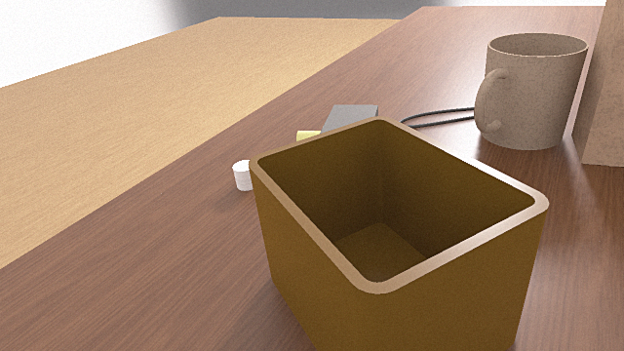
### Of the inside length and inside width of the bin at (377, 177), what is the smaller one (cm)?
10.0 centimeters

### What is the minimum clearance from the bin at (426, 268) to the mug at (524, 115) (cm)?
14.8 centimeters

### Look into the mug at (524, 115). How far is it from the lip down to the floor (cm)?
9.8 centimeters

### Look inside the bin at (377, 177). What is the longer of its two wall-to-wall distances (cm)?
13.0 centimeters

